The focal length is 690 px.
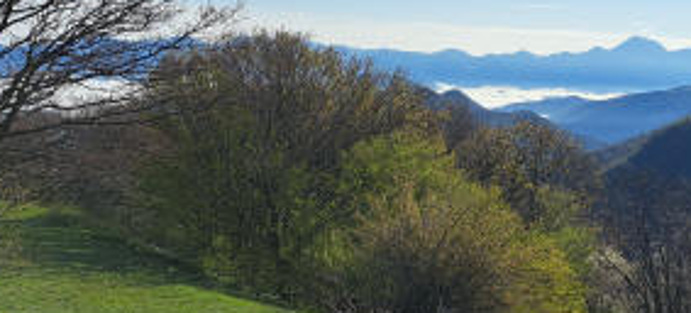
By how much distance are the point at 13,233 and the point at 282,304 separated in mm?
19048

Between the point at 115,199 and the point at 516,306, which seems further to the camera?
the point at 115,199

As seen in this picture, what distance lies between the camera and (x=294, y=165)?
130 feet

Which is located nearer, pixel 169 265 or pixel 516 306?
pixel 516 306

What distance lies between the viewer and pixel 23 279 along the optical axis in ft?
100

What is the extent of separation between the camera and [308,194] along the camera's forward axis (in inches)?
1566

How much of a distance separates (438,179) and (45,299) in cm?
1925

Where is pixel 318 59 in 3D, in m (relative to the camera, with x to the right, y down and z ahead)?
(-1.46, -5.75, 41.95)

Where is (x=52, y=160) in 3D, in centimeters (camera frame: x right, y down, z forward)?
(-1046, 18, 2624)

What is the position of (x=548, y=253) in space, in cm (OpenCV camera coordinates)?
(1061, 503, 3467)

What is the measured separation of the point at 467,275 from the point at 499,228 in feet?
9.27

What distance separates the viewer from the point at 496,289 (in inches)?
1143

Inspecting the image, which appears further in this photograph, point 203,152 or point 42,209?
point 42,209

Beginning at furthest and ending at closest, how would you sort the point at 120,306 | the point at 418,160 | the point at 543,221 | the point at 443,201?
the point at 543,221 → the point at 418,160 → the point at 443,201 → the point at 120,306

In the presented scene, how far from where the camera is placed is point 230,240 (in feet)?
136

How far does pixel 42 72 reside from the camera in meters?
26.1

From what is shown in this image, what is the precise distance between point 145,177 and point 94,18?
1951cm

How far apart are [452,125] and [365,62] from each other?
27.1 metres

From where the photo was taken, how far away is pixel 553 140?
54.7m

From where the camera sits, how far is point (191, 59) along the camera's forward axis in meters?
37.0

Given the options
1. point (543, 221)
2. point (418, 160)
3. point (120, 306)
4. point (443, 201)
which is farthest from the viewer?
point (543, 221)

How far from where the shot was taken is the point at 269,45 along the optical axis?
41743 millimetres

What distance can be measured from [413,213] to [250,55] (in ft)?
52.7
